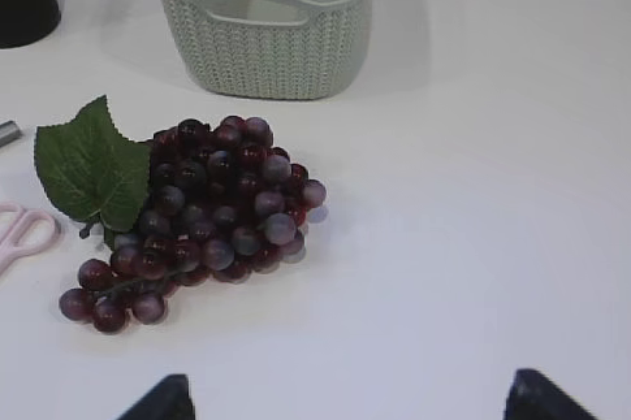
what's the forward distance to the basket located at (256, 33) from the fingertips along the gripper's axis
a: 705 mm
b: 378 mm
Answer:
b
Which direction, left or right, aligns the end effector with the basket located at (256, 33)?
a: right
b: left
Answer:
b
Compute the up-down displacement of the basket located at (256, 33) from the gripper's pointing axis in the gripper frame.
a: down 30 mm
b: up 30 mm
Answer:
b
